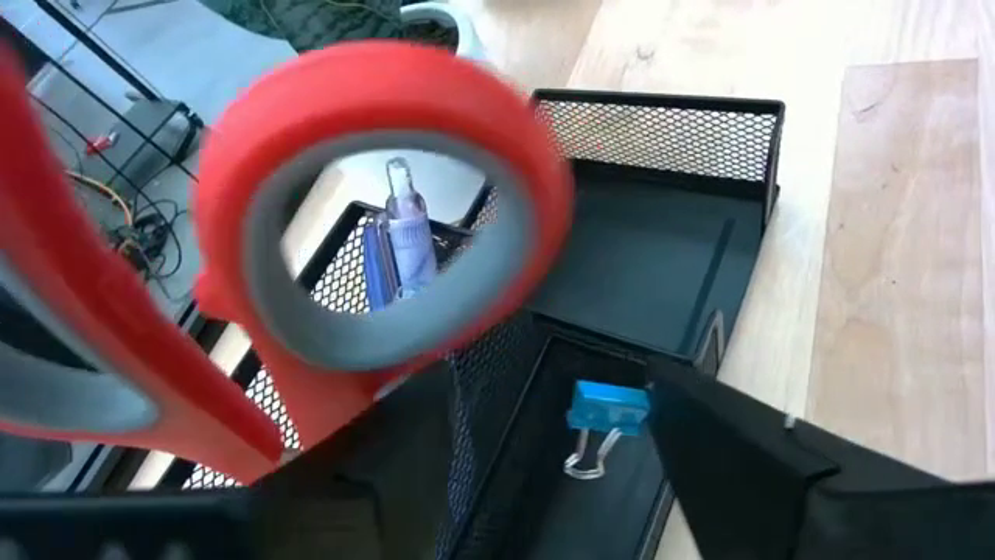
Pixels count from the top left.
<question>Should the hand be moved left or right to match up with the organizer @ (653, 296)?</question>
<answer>I'd say right.</answer>
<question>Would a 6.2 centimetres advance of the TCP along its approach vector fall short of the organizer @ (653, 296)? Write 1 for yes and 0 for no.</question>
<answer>1</answer>
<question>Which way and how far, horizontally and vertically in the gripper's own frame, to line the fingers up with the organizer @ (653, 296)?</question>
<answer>The gripper should go 5.3 centimetres to the right and 2.1 centimetres down.</answer>
